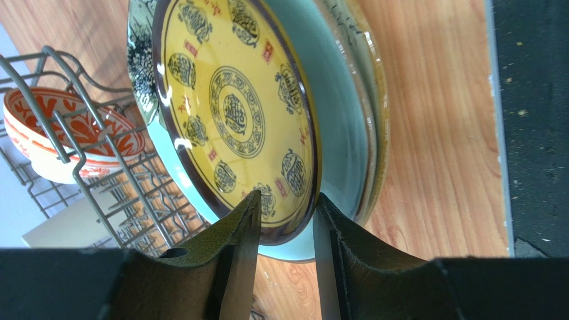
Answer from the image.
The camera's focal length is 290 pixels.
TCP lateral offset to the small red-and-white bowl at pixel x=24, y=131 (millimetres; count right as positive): -208
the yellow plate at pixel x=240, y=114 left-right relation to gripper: left
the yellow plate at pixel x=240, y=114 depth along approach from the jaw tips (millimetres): 59
